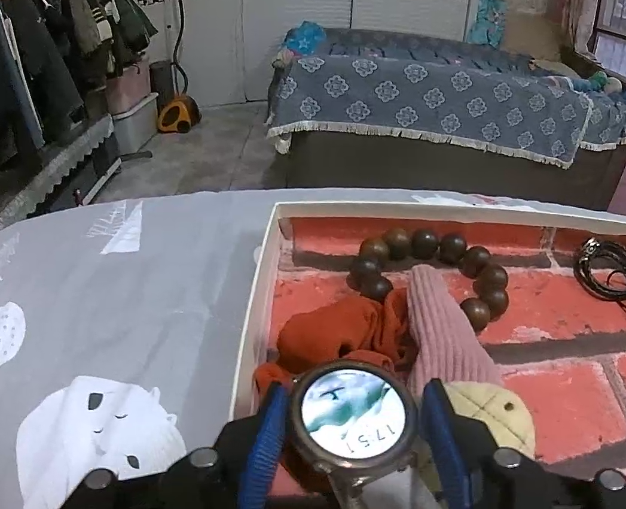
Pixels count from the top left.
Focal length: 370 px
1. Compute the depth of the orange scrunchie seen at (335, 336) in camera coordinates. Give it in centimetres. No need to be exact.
That's 15 centimetres.
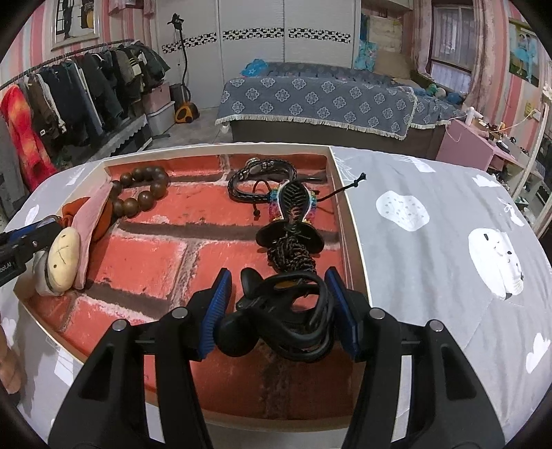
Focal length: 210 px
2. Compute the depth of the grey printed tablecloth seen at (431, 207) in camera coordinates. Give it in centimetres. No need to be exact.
That's 19 centimetres.
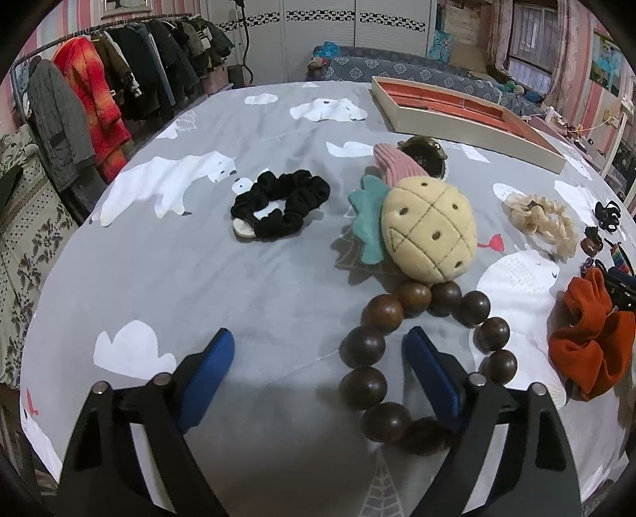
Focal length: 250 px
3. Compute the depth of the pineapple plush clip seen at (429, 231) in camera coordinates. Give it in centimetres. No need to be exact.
That's 11 centimetres.
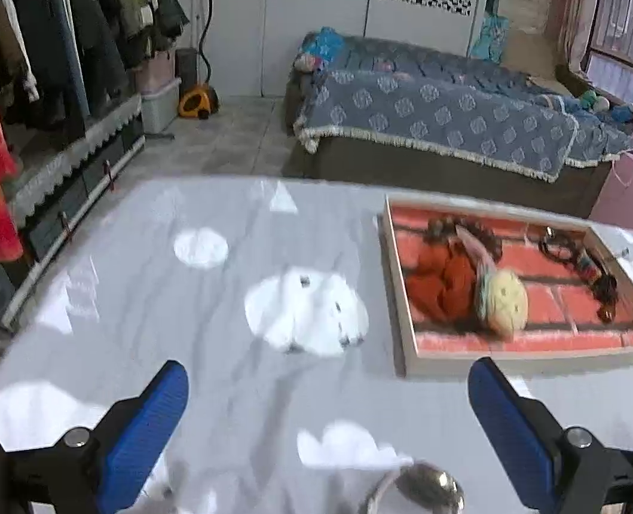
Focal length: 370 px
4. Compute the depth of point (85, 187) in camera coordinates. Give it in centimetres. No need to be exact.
That's 163 centimetres.
